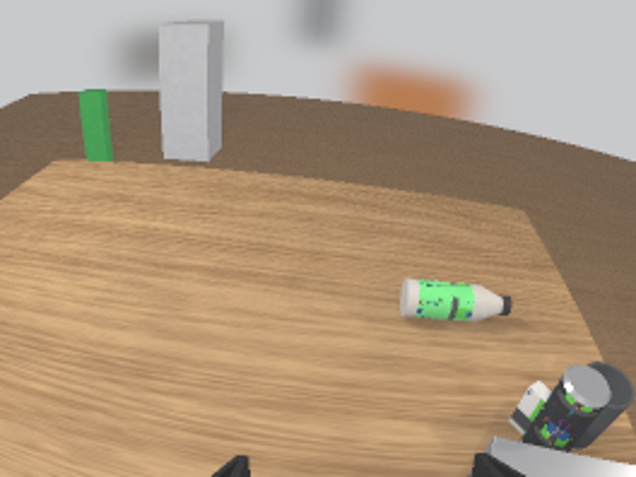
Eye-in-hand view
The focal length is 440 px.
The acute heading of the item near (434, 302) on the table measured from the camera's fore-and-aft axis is 90 deg.
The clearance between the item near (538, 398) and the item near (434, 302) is 6 inches.
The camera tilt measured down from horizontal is 31 deg.
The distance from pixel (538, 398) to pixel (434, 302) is 8 inches.
